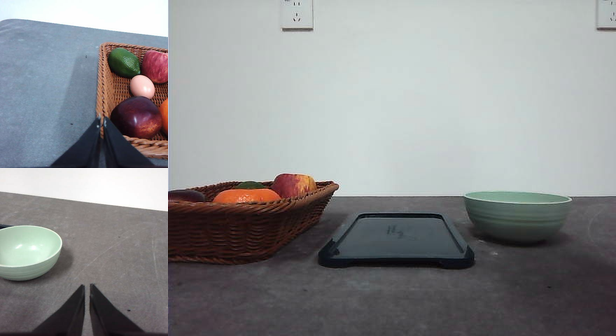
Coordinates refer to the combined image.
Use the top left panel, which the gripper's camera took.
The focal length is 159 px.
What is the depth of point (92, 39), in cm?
58.6
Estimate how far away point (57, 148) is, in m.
0.22
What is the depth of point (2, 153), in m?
0.21
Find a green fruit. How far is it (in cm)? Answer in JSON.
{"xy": [123, 62], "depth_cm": 34.8}
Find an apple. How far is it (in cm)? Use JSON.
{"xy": [158, 65], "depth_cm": 33.0}
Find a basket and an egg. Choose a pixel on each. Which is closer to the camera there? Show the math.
Basket: pixel (106, 88), depth ≈ 24.9 cm
Egg: pixel (142, 86), depth ≈ 29.1 cm
Compare the depths: 24.9 < 29.1
Closer to the camera: basket
